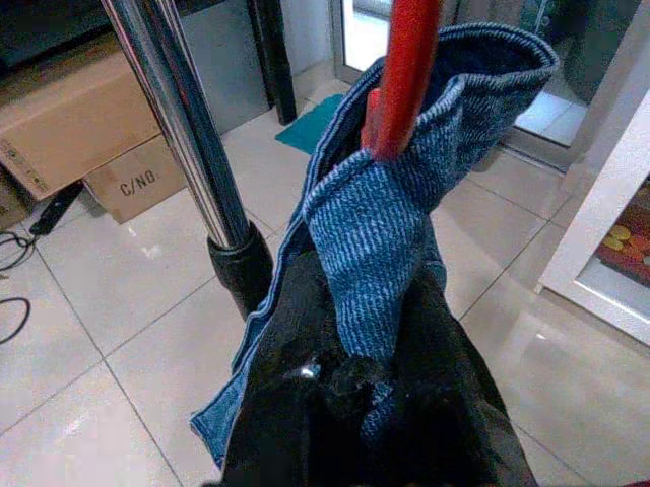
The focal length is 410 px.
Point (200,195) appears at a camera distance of 171 millimetres.
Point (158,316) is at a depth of 1007 millimetres.
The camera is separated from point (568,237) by 797 millimetres.
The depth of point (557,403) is 820 millimetres.
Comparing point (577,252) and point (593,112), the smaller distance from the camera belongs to point (577,252).
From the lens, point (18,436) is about 879 millimetres away.
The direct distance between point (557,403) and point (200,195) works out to 900 millimetres.
